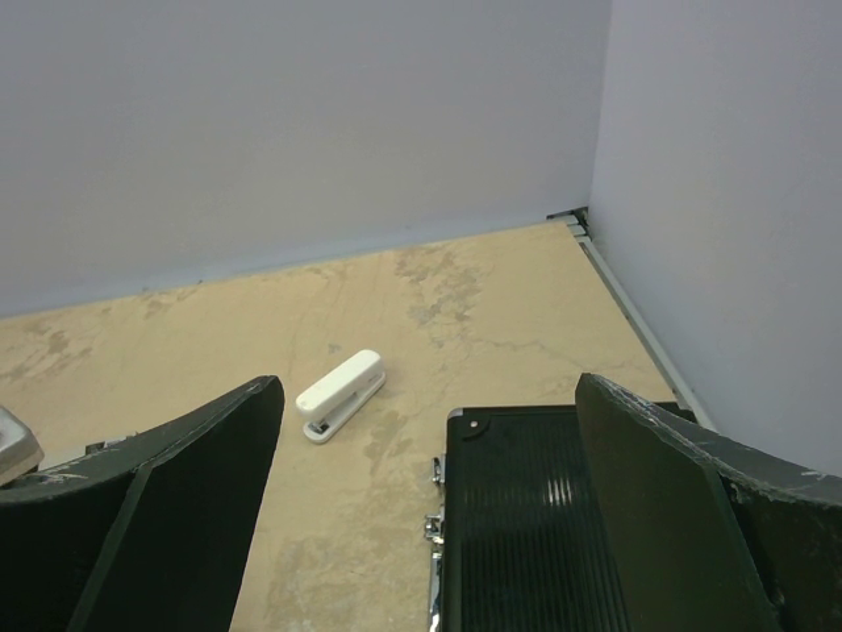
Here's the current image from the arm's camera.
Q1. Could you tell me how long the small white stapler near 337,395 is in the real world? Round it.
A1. 10 cm or so.

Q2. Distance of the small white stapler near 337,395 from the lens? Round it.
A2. Its depth is about 50 cm.

